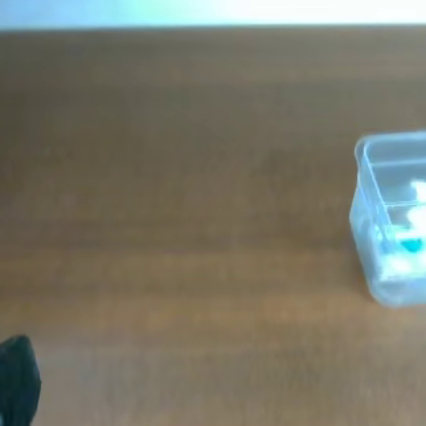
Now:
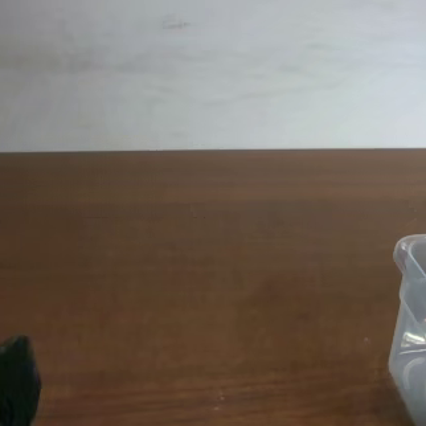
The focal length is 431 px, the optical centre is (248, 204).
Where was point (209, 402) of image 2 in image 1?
[231, 239]
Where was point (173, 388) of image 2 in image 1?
[207, 230]
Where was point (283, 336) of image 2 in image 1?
[281, 196]
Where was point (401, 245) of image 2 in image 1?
[360, 144]
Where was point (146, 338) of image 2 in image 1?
[186, 197]
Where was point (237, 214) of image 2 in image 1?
[248, 94]
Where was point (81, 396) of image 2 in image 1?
[149, 234]
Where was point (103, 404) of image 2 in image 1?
[164, 239]
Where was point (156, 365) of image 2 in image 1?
[195, 215]
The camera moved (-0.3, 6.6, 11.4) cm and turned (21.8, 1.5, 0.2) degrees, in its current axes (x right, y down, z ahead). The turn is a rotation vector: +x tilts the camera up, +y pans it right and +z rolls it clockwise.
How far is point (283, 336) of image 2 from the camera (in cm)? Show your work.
In image 1: (281, 196)
Lens distortion: small
Without the rotation = (281, 196) rotated by (-21.8, -1.5, -0.2) degrees = (272, 367)
Parallax in y = 367 − 336 = 31 px
Pixels from centre = 367 − 204 = 163 px
Depth = (focal length × move down − pixels from centre × move ahead) ÷ parallax = (431 × 6.6 − 163 × 11.4) ÷ 31 = (2844.6 − 1858.2) ÷ 31 = 986.4 ÷ 31 = 31.8 cm
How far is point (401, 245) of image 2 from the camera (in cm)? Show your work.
In image 1: (360, 144)
Lens distortion: small
Without the rotation = (360, 144) rotated by (-21.8, -1.5, -0.2) degrees = (350, 310)
Parallax in y = 310 − 245 = 65 px
Pixels from centre = 310 − 204 = 106 px
Depth = (focal length × move down − pixels from centre × move ahead) ÷ parallax = (431 × 6.6 − 106 × 11.4) ÷ 65 = (2844.6 − 1208.4) ÷ 65 = 1636.2 ÷ 65 = 25.2 cm
